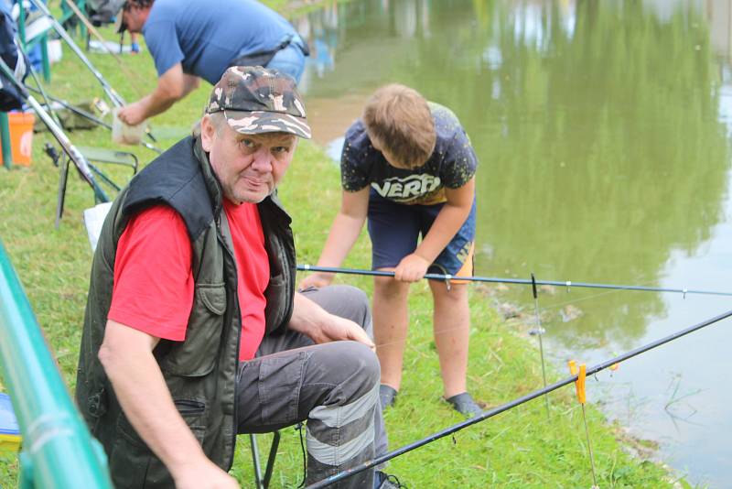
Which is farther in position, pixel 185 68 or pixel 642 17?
pixel 642 17

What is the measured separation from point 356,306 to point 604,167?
15.8 ft

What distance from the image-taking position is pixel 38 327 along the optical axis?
3.60 ft

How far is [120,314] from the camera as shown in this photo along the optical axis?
1.93m

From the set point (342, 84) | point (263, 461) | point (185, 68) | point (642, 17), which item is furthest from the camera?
point (642, 17)

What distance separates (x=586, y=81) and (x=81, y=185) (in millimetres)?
6101

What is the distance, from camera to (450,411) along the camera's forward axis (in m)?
3.53

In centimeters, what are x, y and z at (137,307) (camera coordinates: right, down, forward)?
(-45, 12, 194)

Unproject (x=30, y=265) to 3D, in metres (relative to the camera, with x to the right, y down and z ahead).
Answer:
(-1.53, 0.09, 4.44)

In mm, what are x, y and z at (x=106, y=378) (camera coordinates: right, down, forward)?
(-555, 287, 2086)

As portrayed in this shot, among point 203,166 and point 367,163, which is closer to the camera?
point 203,166

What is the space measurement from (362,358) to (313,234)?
3.18 meters

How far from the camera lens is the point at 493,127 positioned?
838 cm

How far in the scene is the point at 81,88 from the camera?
30.0 feet

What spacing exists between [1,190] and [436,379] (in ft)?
10.1

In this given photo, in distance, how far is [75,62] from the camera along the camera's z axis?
36.2 ft

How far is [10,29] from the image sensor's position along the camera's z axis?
14.4 ft

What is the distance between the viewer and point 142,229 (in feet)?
6.55

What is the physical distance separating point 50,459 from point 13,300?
34cm

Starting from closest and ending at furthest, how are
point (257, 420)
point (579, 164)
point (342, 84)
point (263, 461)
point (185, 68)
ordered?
1. point (257, 420)
2. point (263, 461)
3. point (185, 68)
4. point (579, 164)
5. point (342, 84)

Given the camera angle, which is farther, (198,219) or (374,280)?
(374,280)

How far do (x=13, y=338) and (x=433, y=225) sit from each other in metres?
2.39

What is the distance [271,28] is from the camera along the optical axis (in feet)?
15.4
